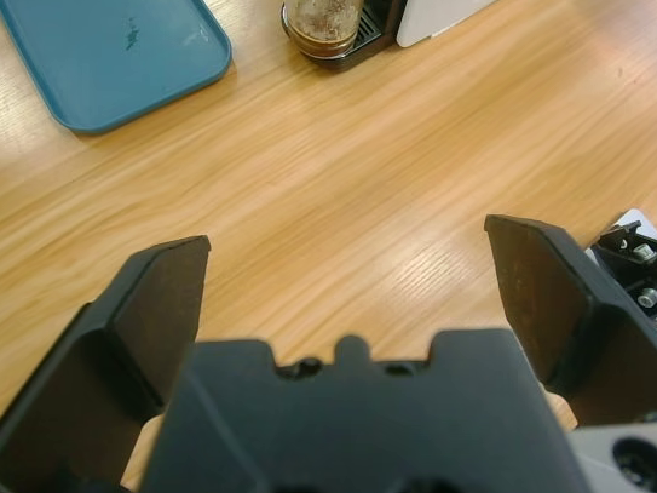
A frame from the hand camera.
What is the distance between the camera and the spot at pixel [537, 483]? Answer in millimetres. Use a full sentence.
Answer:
The spot at pixel [537, 483] appears at a camera distance of 38 mm.
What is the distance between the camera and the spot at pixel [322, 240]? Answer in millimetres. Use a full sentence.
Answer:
The spot at pixel [322, 240] appears at a camera distance of 326 mm.
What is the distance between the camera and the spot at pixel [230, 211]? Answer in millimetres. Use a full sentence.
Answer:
The spot at pixel [230, 211] appears at a camera distance of 326 mm.
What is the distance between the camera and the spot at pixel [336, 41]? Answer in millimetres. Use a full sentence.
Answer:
The spot at pixel [336, 41] appears at a camera distance of 328 mm.
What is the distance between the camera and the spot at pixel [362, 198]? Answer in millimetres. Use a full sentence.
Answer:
The spot at pixel [362, 198] appears at a camera distance of 340 mm.
